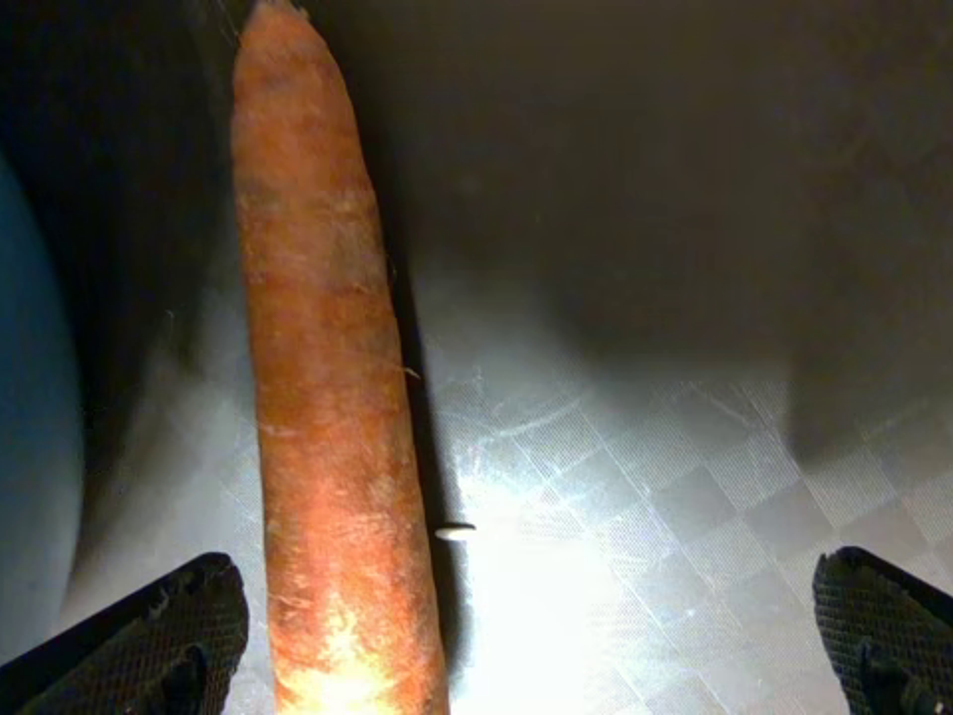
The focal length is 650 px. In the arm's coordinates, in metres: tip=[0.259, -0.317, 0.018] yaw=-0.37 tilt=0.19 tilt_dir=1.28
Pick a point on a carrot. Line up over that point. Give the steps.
Carrot: pixel (358, 662)
Where the gripper would land: (522, 509)
Offset right in the picture: about -0.025 m
Offset up in the picture: about -0.014 m
Picture right, in the arm's axes = (cos(yaw), sin(yaw)) = (cos(-0.37), sin(-0.37)) = (0.932, -0.362)
Picture up, in the arm's axes = (-sin(yaw), cos(yaw)) = (0.362, 0.932)
Move = offset right * picture right + offset up * picture up = -0.025 * (0.932, -0.362) + (-0.014) * (0.362, 0.932) = (-0.028, -0.004) m
Goal = tip + move = (0.259, -0.317) + (-0.028, -0.004) = (0.231, -0.321) m
Length of the move = sqrt((-0.028)^2 + (-0.004)^2) = 0.028 m
Lined up before the move (within 0.02 m)? 0.028 >= 0.02, so no
